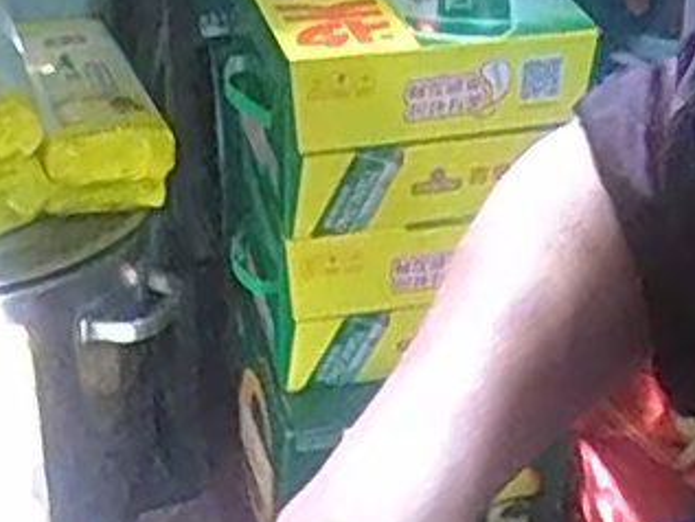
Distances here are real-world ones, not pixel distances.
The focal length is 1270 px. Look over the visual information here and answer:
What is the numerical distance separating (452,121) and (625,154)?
0.67m

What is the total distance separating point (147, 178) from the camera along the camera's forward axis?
1.21 m

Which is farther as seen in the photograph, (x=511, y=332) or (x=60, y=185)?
(x=60, y=185)

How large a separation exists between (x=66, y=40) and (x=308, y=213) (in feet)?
1.35

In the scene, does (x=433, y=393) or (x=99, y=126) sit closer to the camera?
(x=433, y=393)

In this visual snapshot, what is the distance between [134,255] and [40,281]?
12.4 centimetres

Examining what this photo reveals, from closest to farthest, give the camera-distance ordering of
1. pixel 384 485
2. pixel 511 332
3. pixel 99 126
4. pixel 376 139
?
pixel 384 485 → pixel 511 332 → pixel 376 139 → pixel 99 126

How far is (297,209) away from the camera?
1090mm

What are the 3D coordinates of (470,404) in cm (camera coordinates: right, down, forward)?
(3.4, 4.0, 35.3)

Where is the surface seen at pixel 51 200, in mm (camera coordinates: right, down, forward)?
(-266, -55, 1166)

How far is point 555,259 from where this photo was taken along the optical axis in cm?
40.4

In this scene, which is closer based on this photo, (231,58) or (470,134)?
(470,134)

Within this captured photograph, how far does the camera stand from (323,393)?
1.19 m

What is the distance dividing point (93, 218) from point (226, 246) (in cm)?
15.2

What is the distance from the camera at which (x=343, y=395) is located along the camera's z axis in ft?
3.92

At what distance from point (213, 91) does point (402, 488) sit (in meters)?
0.94

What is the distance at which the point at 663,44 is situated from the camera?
147.9cm

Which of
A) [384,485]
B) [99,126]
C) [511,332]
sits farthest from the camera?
[99,126]

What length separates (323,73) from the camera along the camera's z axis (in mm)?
1020

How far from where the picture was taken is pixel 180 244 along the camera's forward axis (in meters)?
1.27

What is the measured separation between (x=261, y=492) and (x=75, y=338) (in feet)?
0.86

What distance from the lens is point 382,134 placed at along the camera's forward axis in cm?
107.5

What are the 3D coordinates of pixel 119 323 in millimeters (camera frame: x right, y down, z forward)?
(-213, 58, 1209)
